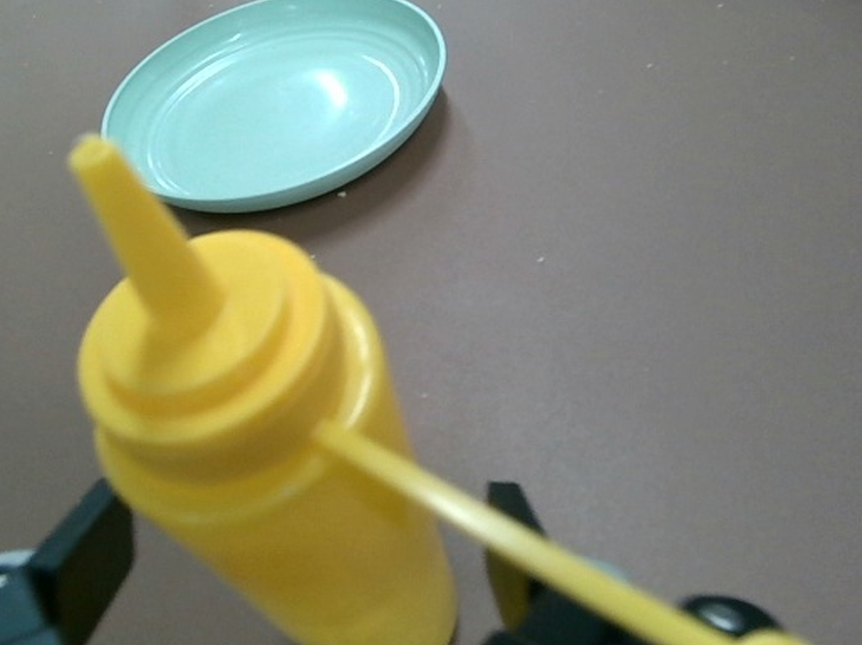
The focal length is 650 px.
Q1. Determine if the end effector, advanced 100 mm along its pointing direction, would still be short of the mint-green plate seen at (280, 98). Reply YES or NO.
A1. YES

Q2. In the wrist camera image, what side-to-side and up-down translation aligns the tool tip with the nozzle seen at (180, 294)?
A2. 12 mm to the left, 65 mm up

Q3. Work out how far the yellow squeeze bottle seen at (225, 349) is from the camera's viewpoint.
A3. Approx. 84 mm

Q4. How far sideways must you move the gripper to be aligned with the yellow squeeze bottle seen at (225, 349)?
A4. 7 mm to the left

Q5. How far to the side of the end effector does the mint-green plate seen at (280, 98) lie?
A5. 33 mm to the left

